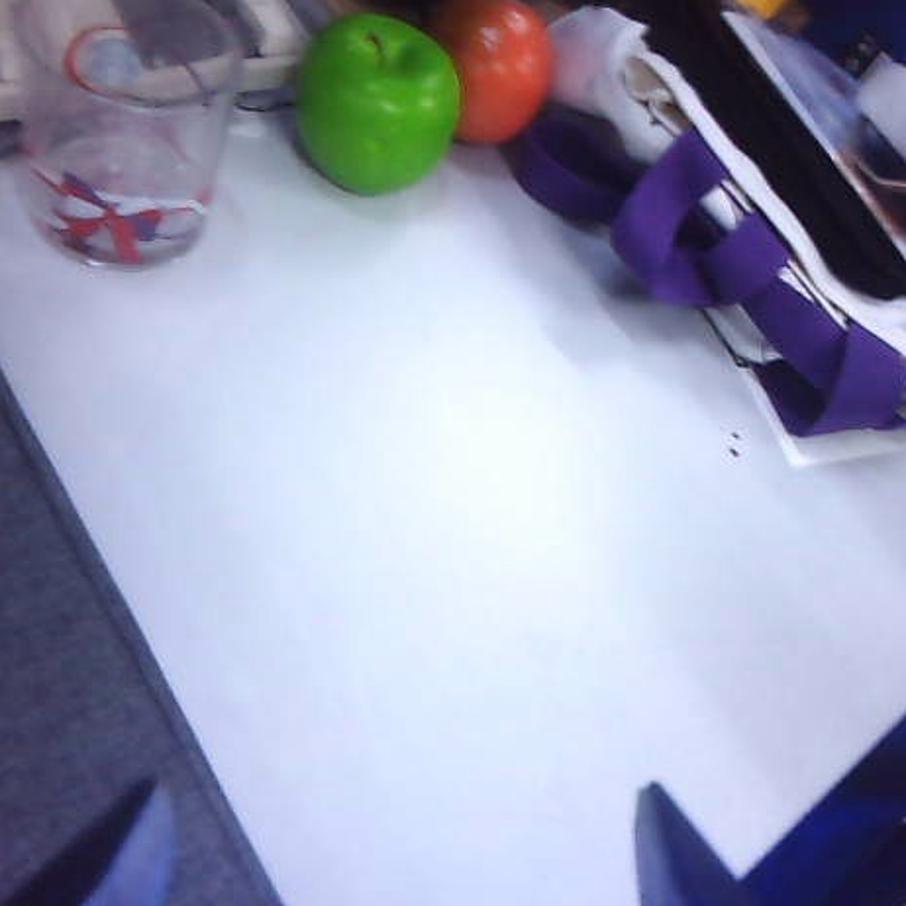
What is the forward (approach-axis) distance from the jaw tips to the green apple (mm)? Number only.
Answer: 372
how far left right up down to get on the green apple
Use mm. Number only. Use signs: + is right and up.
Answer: [-43, +22]
